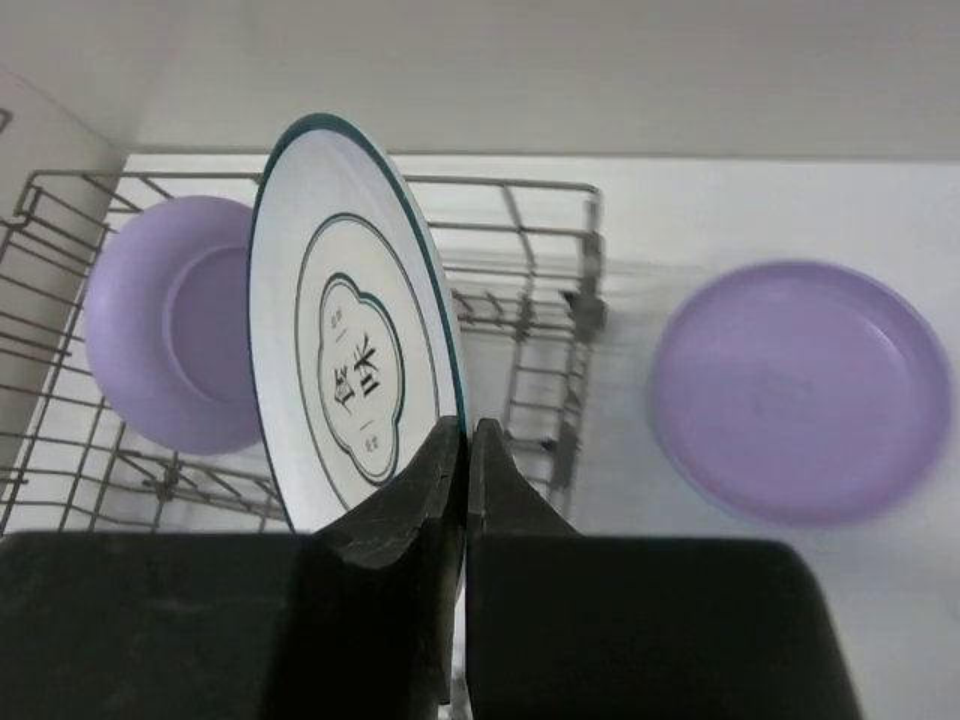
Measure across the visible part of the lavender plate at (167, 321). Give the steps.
True size ≈ 16.1 cm
Edge pixels: (164, 201), (175, 451)
Size in the image = √((175 - 164)² + (451 - 201)²) = 250 px
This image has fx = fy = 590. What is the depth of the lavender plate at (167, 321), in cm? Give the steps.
Depth = focal length · true size / size in the image = 590 · 16.1 / 250 = 38.0 cm
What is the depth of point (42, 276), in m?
0.637
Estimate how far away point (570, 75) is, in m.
0.457
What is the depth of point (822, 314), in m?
0.434
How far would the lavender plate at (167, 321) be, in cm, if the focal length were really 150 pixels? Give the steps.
Depth = focal length · true size / size in the image = 150 · 16.1 / 250 = 9.7 cm
